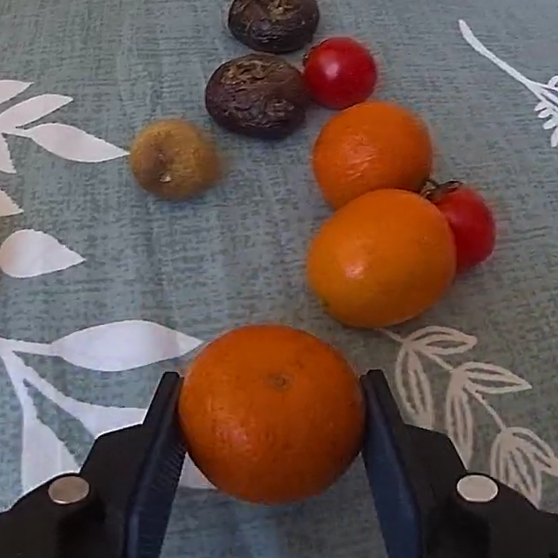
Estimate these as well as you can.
1. Which way, left or right in the camera's view, would the orange at column 271, row 410 move if kicked on the side turned toward the brown fruit at column 174, row 159? Return JSON.
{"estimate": "right"}
2. In a top-to-bottom list of what's in the photo, would the brown fruit at column 174, row 159 be placed ahead of the orange at column 271, row 410? Return JSON.
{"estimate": "yes"}
3. From the camera's view, which side of the brown fruit at column 174, row 159 faces away from the orange at column 271, row 410, right or left, so a sideways reach there won't hit the orange at column 271, row 410? Return JSON.
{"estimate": "left"}
